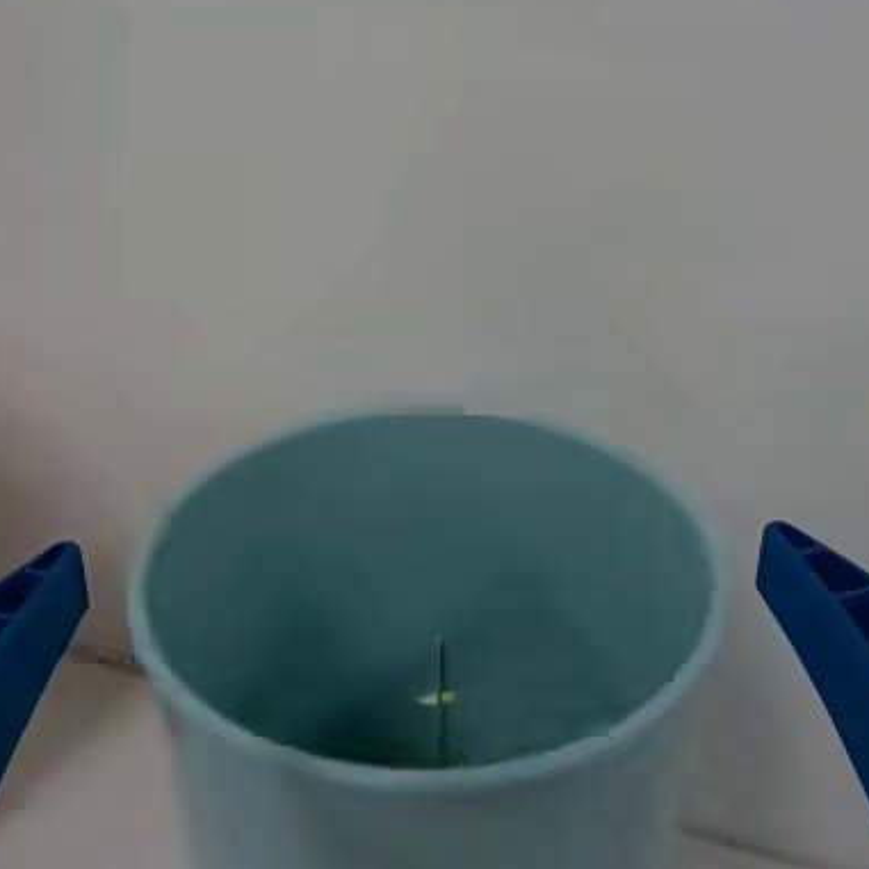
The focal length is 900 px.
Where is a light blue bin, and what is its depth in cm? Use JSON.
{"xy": [429, 847], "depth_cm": 19.2}
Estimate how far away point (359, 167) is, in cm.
35.7
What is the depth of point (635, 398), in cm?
34.9
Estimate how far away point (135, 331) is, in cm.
42.8
